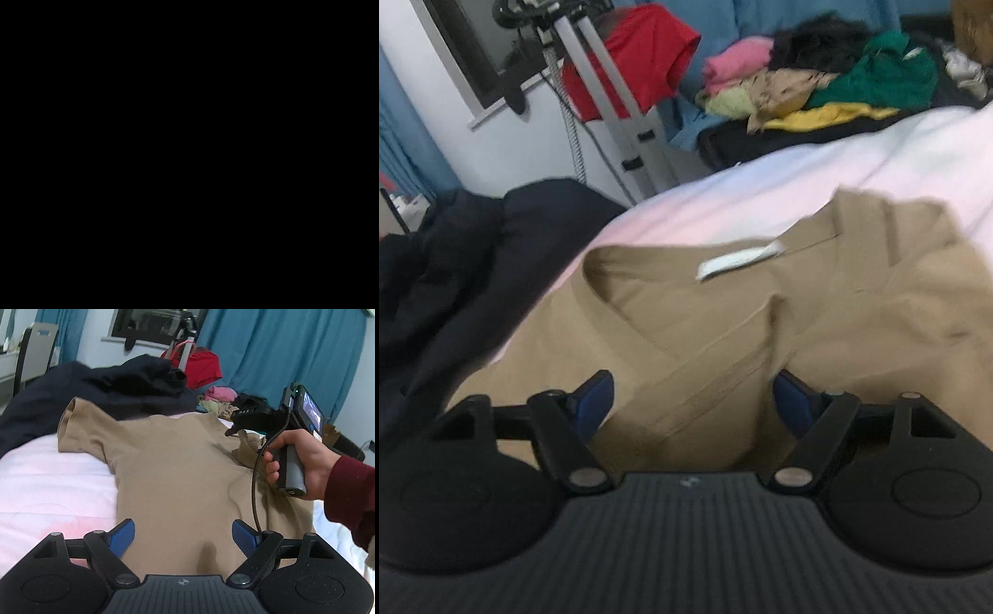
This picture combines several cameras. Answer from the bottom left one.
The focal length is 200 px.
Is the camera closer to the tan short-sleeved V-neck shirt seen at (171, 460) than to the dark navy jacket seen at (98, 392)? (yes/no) yes
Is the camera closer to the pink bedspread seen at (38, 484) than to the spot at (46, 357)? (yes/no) yes
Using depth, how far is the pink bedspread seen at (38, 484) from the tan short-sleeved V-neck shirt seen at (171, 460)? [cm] Roughly 20.0 cm in a straight line.
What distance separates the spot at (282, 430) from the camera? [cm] Somewhere near 26.0 cm.
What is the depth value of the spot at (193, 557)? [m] Around 0.187 m.
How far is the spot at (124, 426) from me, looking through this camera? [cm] I'd estimate 32.2 cm.
